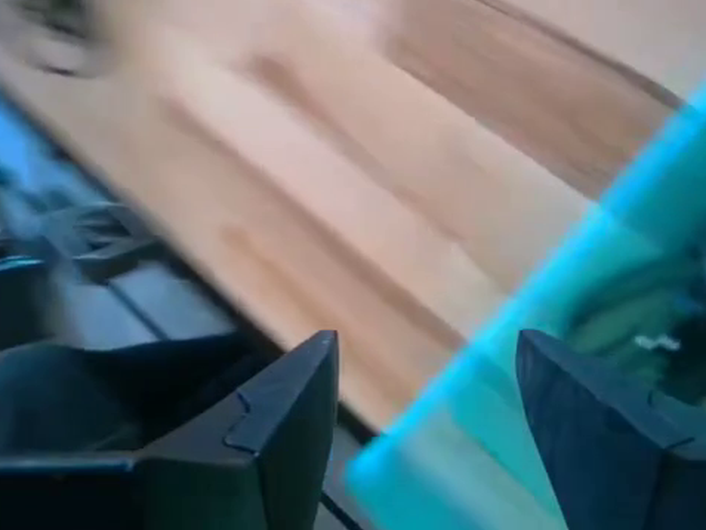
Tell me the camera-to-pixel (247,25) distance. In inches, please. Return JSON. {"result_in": 9.6}
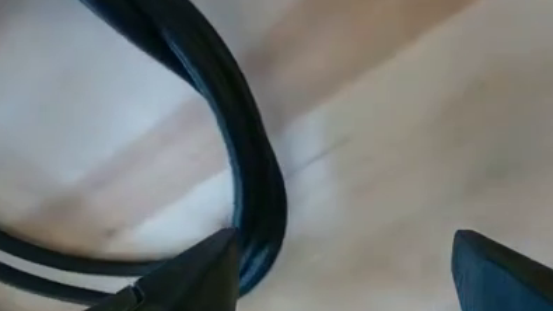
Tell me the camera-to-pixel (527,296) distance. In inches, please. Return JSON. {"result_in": 2.8}
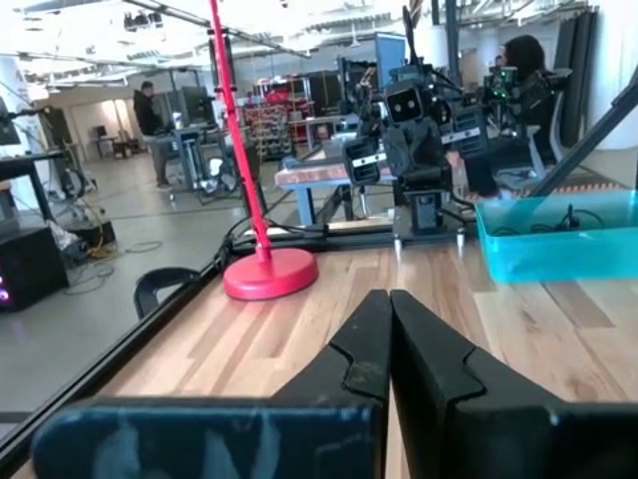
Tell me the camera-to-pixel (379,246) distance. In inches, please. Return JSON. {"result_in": 30.7}
